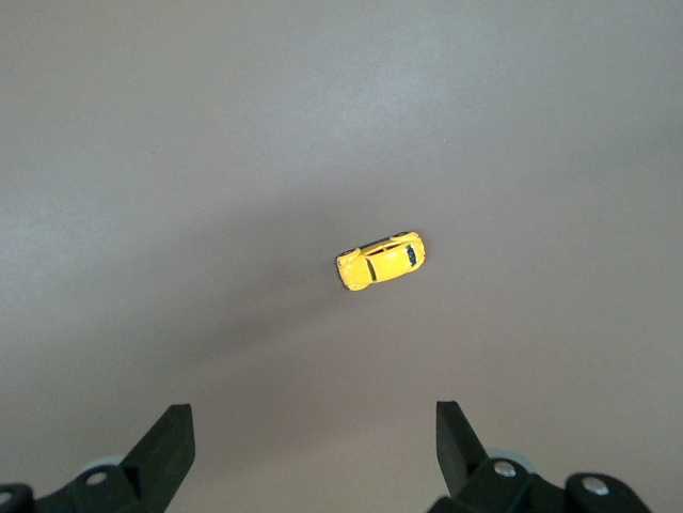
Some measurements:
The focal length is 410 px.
Input: Determine whether the car at x=379, y=262 is wider than 3 centimetres. Reply YES or NO.
Output: YES.
Input: How long is it, the car at x=379, y=262? No need to be exact. Say it as you would aloud.
Output: Eleven centimetres.
Input: Estimate how far from the lens the car at x=379, y=262 is. No need to be exact. Say it as you would aloud.
Output: Forty-eight centimetres.
